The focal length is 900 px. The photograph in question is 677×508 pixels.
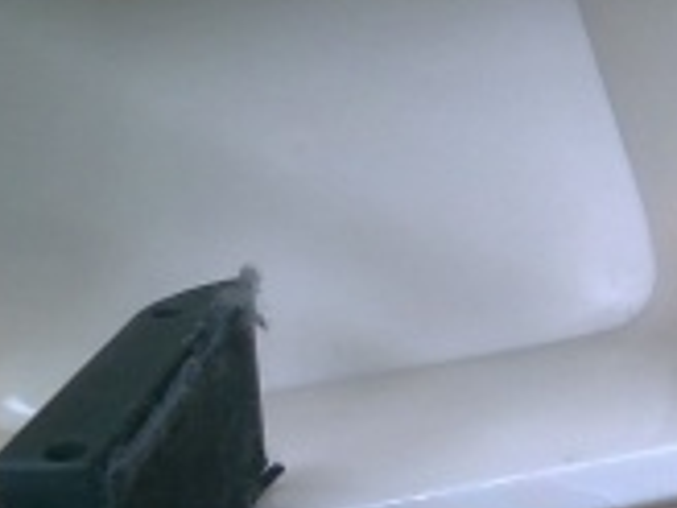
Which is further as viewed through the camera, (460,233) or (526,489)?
(460,233)

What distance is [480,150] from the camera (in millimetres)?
187

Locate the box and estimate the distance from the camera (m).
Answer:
(303, 208), 0.186 m

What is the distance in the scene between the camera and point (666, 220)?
167 millimetres

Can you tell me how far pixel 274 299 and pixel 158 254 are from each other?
2.6 centimetres

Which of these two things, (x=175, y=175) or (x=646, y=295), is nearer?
(x=646, y=295)

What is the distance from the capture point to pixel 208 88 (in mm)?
202

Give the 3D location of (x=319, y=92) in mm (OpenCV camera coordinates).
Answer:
(-3, -35, 198)

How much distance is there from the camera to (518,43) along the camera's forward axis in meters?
0.198

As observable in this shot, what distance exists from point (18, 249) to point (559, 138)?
0.111m

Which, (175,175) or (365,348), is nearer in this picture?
(365,348)

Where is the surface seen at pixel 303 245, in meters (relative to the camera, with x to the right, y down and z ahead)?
(-0.006, -0.002, 0.182)

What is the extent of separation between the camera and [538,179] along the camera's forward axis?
182 millimetres

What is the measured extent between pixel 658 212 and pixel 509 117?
39 mm

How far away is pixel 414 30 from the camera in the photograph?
20.3 cm

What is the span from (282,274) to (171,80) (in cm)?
5.4

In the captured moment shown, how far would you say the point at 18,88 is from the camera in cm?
20.7

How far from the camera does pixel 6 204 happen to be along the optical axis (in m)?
0.195
